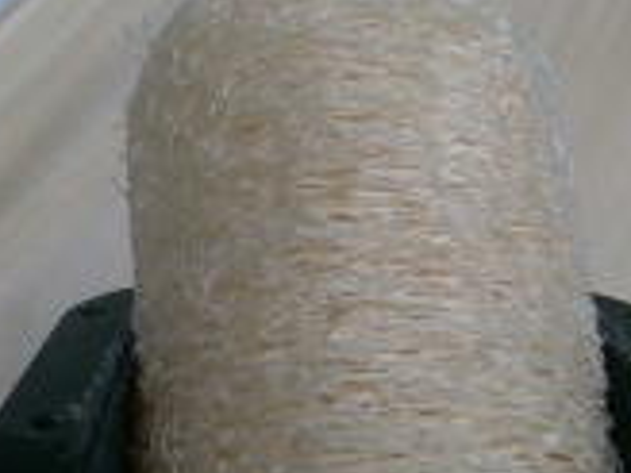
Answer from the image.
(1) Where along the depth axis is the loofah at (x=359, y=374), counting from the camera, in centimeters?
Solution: 5.7cm
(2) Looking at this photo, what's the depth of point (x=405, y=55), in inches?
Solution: 2.6in
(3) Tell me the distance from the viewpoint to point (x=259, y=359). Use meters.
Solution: 0.059m
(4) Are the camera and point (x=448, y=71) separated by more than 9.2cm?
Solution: nope
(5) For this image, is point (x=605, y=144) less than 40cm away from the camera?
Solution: yep
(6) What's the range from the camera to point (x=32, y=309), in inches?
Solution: 6.2in
